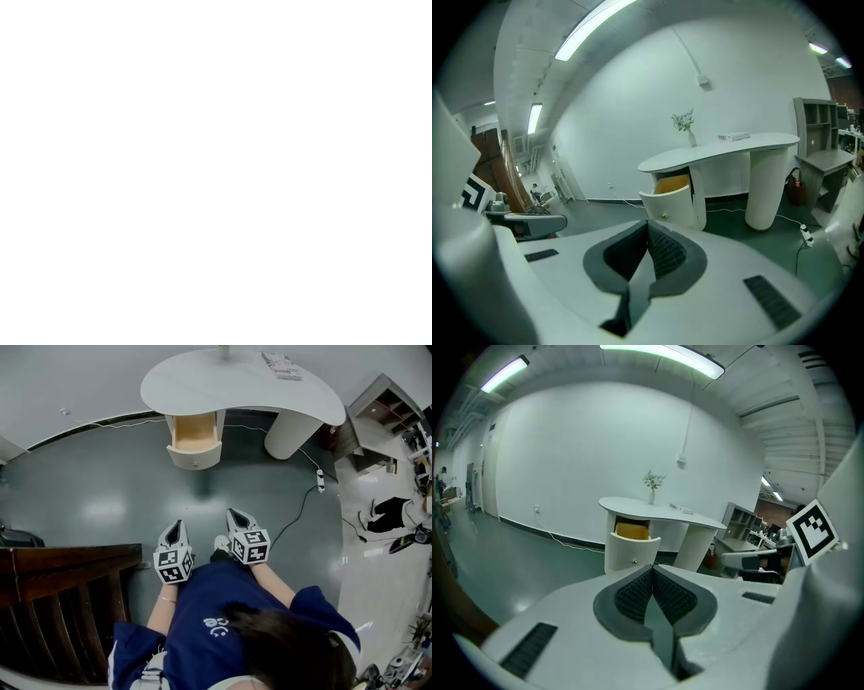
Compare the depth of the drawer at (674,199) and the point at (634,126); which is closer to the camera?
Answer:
drawer at (674,199)
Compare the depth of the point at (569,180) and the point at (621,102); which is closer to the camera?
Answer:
point at (621,102)
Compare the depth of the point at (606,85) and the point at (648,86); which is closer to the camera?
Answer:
point at (648,86)
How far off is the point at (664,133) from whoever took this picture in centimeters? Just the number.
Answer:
106.4
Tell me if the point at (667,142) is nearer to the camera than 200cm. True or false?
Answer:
True.
